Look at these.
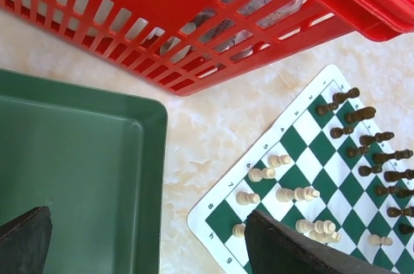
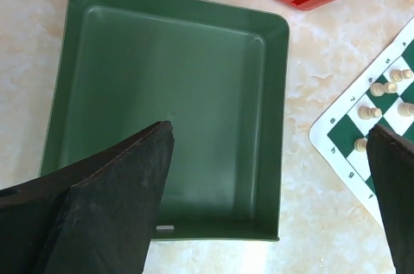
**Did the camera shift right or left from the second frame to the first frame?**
right

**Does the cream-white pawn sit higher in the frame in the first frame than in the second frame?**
no

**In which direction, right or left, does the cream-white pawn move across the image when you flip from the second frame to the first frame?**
left

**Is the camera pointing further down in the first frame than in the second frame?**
no

